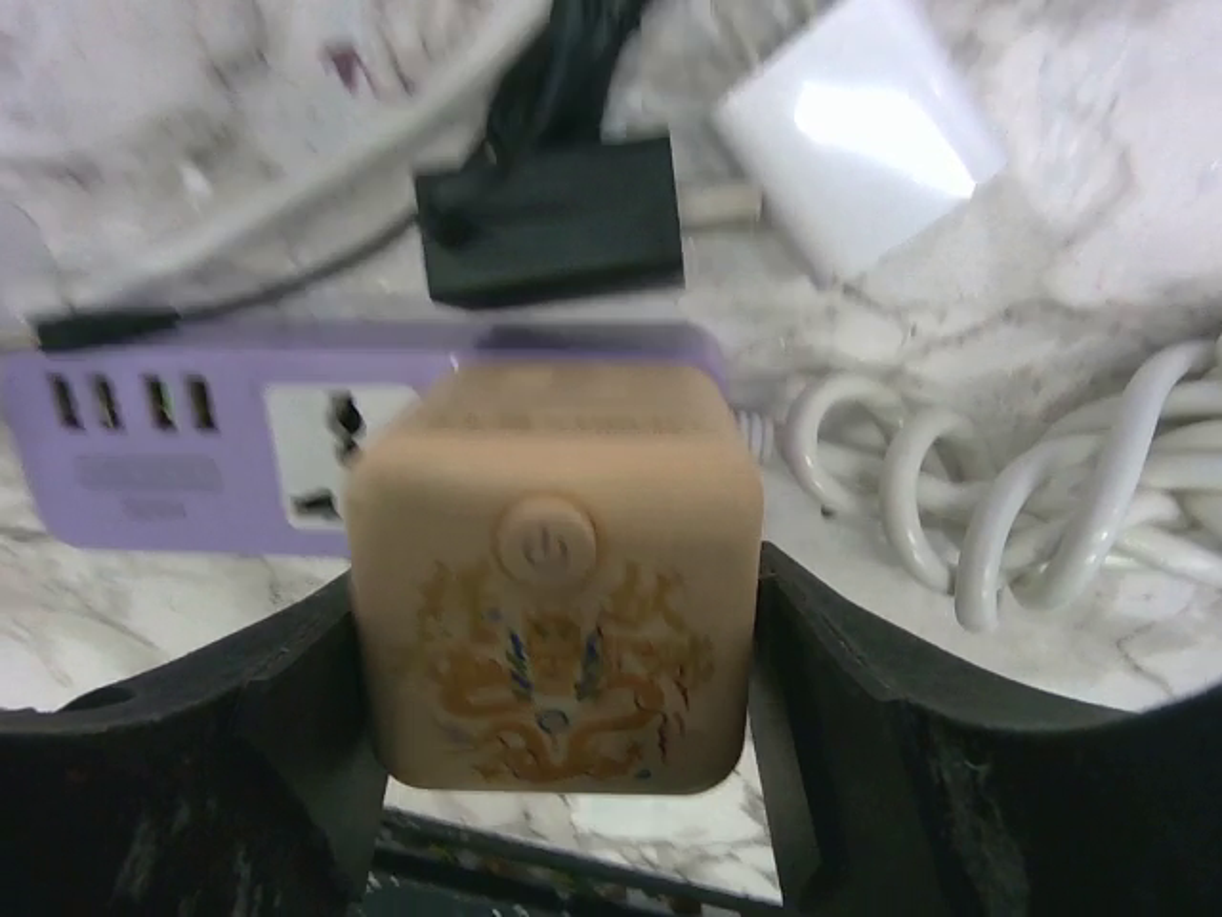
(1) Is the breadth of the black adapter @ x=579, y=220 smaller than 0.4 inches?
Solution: no
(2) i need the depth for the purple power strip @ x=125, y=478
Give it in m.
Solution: approx. 0.167 metres
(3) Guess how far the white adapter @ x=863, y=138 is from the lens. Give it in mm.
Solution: approx. 136 millimetres
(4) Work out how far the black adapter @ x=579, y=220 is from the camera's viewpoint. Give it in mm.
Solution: approx. 136 millimetres
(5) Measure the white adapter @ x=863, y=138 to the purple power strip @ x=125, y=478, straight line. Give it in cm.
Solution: approx. 17.1 centimetres
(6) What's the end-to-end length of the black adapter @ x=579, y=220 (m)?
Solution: approx. 0.047 metres
